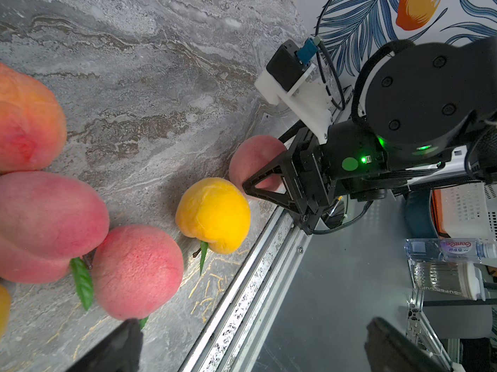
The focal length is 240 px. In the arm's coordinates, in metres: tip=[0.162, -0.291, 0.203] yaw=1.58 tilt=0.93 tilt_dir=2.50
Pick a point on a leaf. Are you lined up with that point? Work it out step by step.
Leaf: at (80, 270)
Spot straight below the gripper: (158, 294)
Error right in the image: about -0.053 m
Error up in the image: about 0.017 m
Image right, in the arm's axes = (cos(yaw), sin(yaw)) = (cos(1.58), sin(1.58)) = (-0.009, 1.000)
Image up, in the arm's axes = (-sin(yaw), cos(yaw)) = (-1.000, -0.009)
Move = error right * image right + error up * image up = -0.053 * (-0.009, 1.000) + 0.017 * (-1.000, -0.009) = (-0.017, -0.053) m
Goal = tip + move = (0.162, -0.291) + (-0.017, -0.053) = (0.145, -0.344) m
Distance to move = sqrt((-0.017)^2 + (-0.053)^2) = 0.056 m
Lined up (within 0.02 m)? 0.056 >= 0.02, so no
